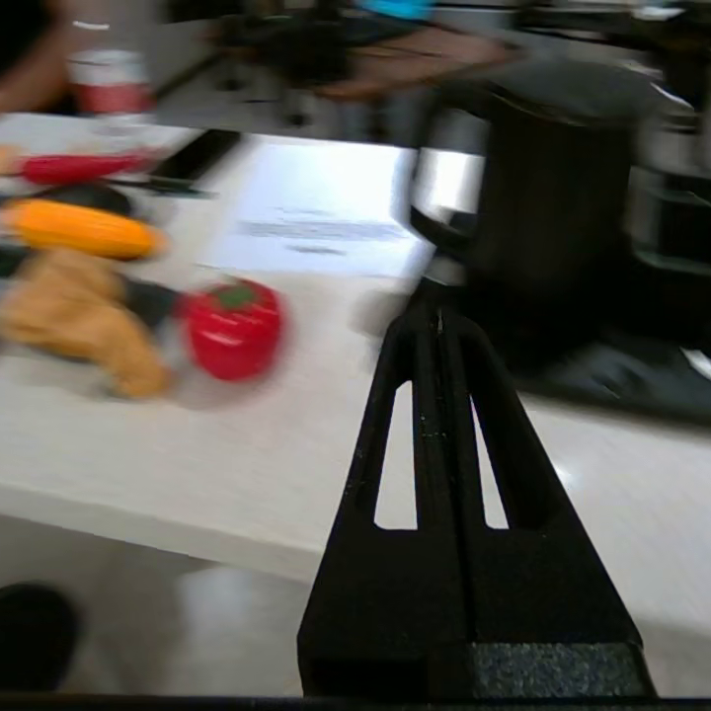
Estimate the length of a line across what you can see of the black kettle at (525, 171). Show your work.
Real size: about 16.8 cm
Opposite edges: (499, 291), (550, 60)
Apparent size = sqrt((550 - 499)^2 + (291 - 60)^2) = 237 px
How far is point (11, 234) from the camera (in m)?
0.57
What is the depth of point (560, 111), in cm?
41.5
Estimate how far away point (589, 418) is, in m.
0.45
